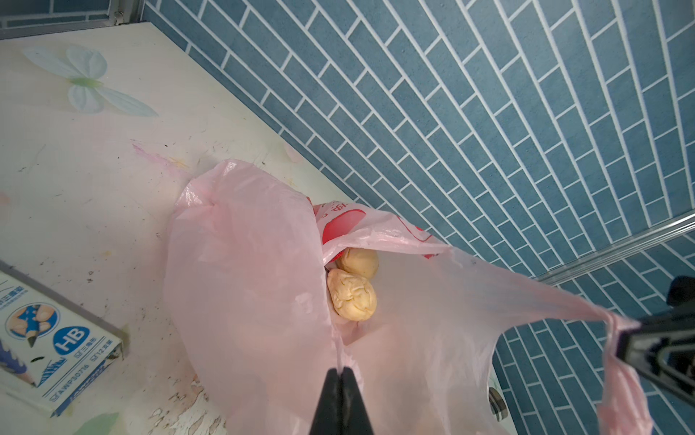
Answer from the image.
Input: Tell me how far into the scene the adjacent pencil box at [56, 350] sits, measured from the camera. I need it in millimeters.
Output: 164
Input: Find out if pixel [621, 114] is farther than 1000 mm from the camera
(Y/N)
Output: N.
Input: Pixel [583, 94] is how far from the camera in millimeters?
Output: 471
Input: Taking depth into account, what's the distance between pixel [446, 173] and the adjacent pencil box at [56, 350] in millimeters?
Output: 664
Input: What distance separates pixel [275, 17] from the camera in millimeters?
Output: 439
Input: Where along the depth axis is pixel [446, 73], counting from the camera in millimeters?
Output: 468
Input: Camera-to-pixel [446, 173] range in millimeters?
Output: 600
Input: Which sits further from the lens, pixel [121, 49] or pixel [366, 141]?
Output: pixel [366, 141]
